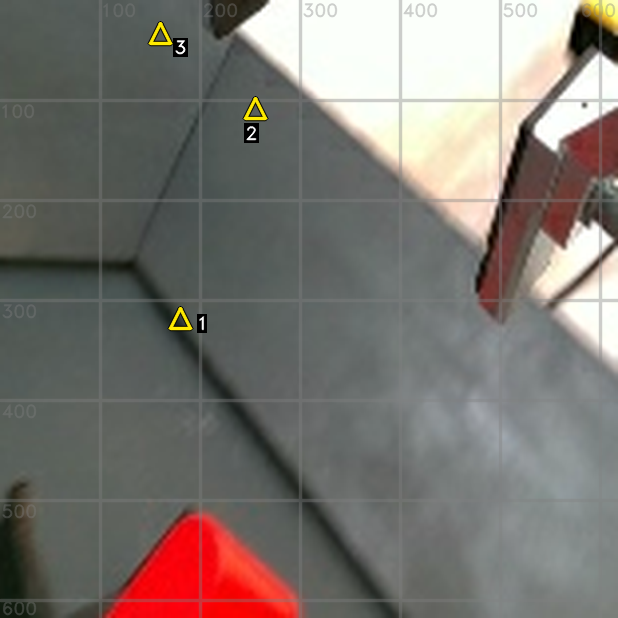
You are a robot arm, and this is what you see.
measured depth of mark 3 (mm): 533
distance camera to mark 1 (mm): 474
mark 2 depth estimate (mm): 564
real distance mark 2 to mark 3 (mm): 97
